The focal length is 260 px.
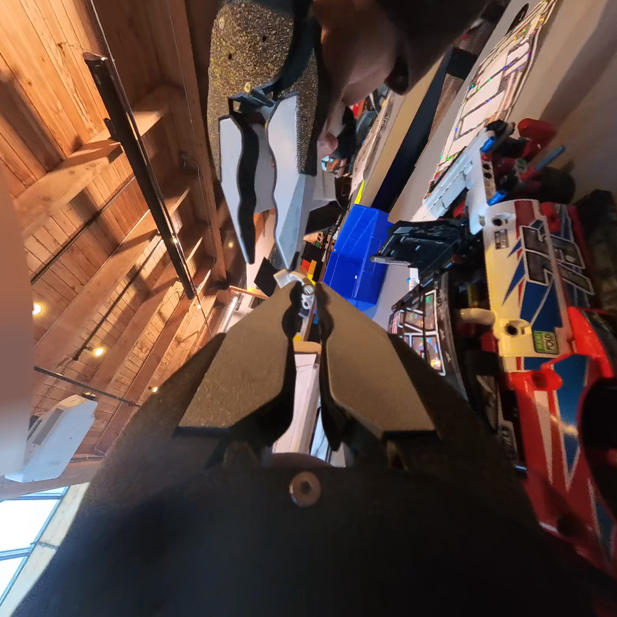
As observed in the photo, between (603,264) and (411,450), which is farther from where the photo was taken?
(603,264)

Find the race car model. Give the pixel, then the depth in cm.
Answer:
[540, 300], 12.2 cm

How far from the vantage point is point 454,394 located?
0.073 m

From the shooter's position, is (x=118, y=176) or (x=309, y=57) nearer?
(x=309, y=57)

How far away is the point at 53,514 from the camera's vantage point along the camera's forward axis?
196.37 inches

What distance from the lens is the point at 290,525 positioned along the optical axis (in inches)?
1.78

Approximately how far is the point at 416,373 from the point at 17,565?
8259 millimetres

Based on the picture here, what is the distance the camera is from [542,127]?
0.169 meters

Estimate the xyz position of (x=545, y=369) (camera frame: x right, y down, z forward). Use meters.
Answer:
(0.098, 0.025, 0.106)

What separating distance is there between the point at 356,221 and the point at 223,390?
23.72 inches

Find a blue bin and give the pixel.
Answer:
[357,257]

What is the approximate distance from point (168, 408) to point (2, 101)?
3494 mm

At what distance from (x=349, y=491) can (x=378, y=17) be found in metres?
0.254

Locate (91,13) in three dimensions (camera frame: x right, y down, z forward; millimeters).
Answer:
(-2060, -2801, 2457)

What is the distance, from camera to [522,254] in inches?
5.25

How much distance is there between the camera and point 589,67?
7.54 inches

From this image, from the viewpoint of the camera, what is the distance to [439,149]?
452 mm

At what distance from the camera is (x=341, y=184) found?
0.825m

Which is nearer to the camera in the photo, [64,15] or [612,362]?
[612,362]
